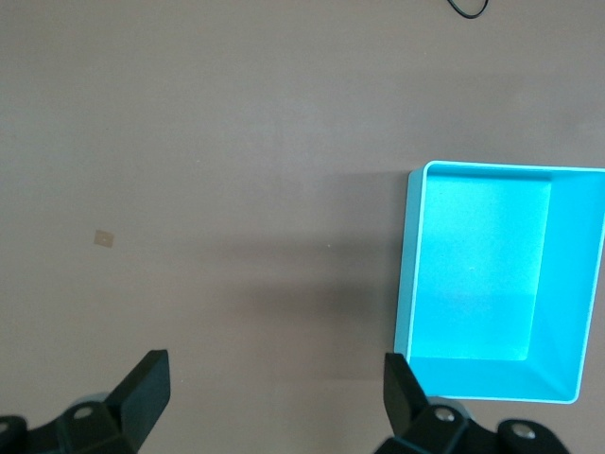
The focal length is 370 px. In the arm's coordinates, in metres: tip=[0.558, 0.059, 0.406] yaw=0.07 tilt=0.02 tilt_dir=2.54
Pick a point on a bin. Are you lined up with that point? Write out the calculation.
Bin: at (407, 285)
Spot straight below the gripper: (299, 239)
Gap right in the picture ≈ 0.156 m
Gap up in the picture ≈ -0.062 m
Picture right, in the arm's axes = (cos(yaw), sin(yaw)) = (cos(0.07), sin(0.07)) = (0.998, 0.070)
Picture up, in the arm's axes = (-sin(yaw), cos(yaw)) = (-0.070, 0.998)
Move = gap right × picture right + gap up × picture up = 0.156 × (0.998, 0.070) + (-0.062) × (-0.070, 0.998) = (0.160, -0.051) m
Goal = tip + move = (0.558, 0.059) + (0.160, -0.051) = (0.718, 0.008) m
Distance to move = √(0.160² + (-0.051)²) = 0.168 m
Lined up (within 0.02 m)? 0.168 ≥ 0.02, so no
